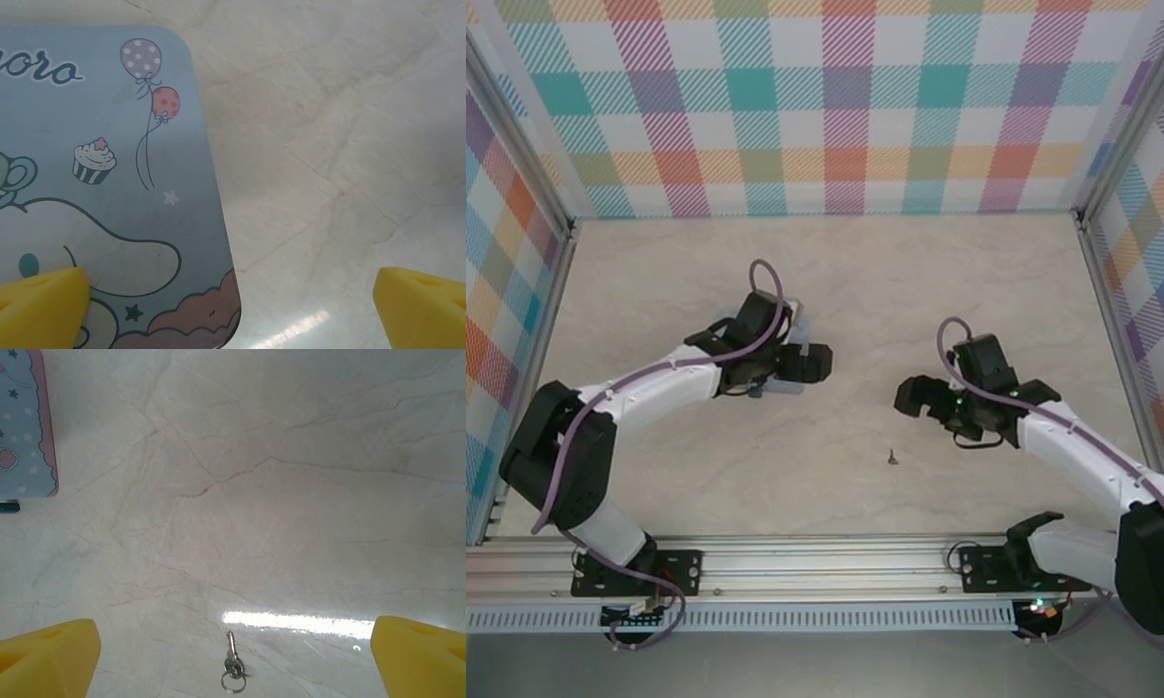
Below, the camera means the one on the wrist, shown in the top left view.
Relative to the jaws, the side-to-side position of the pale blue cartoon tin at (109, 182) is 4.1 cm to the left.
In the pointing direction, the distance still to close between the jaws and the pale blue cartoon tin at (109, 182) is 1.9 cm.
